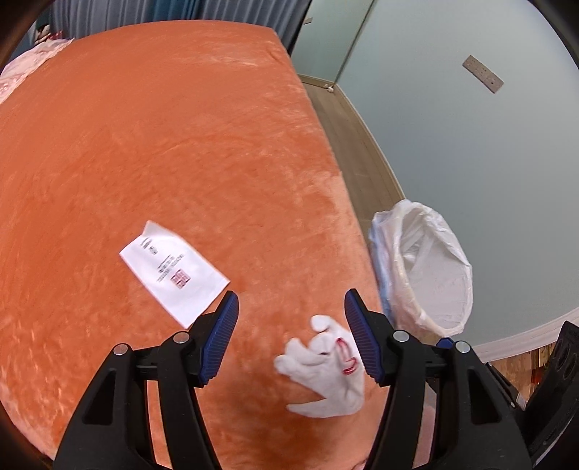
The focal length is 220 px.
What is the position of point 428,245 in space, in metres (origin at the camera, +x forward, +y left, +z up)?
(0.420, -0.301, -0.023)

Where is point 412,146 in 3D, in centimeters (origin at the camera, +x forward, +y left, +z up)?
(106.5, -69.8, 50.3)

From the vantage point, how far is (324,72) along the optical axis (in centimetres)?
163.5

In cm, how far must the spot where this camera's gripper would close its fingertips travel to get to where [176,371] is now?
8.4

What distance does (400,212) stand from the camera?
0.33 meters

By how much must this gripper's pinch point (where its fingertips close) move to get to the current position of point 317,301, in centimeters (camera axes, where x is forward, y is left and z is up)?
(11.8, -3.2, -4.2)

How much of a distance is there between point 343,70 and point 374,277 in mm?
2032

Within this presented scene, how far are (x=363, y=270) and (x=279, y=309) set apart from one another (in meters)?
0.13

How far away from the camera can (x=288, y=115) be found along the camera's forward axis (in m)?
0.41

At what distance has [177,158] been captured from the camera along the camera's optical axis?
279 mm

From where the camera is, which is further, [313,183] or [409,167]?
[409,167]

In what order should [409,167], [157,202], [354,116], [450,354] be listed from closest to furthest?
[450,354]
[157,202]
[409,167]
[354,116]

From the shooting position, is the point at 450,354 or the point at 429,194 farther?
the point at 429,194

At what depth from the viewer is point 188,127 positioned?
0.31 m

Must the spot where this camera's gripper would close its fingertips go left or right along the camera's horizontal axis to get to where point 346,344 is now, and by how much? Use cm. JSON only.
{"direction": "right", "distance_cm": 5.9}

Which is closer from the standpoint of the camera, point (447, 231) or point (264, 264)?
point (264, 264)

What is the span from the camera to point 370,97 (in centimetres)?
132.7

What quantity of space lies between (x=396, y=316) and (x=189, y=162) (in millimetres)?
376

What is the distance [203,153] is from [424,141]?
3.812 feet

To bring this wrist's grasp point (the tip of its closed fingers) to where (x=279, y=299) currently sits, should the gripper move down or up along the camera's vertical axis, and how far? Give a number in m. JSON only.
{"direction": "down", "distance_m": 0.036}

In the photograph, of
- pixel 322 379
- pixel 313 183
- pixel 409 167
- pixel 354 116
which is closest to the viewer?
pixel 322 379

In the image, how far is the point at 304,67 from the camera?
1576mm

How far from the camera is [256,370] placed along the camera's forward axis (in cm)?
19.2

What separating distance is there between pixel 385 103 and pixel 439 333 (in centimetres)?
146.0

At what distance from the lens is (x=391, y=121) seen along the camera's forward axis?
1.19m

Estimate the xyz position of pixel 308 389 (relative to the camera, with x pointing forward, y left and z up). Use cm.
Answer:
(19.5, -1.9, -16.4)

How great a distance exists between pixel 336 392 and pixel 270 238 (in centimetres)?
19.5
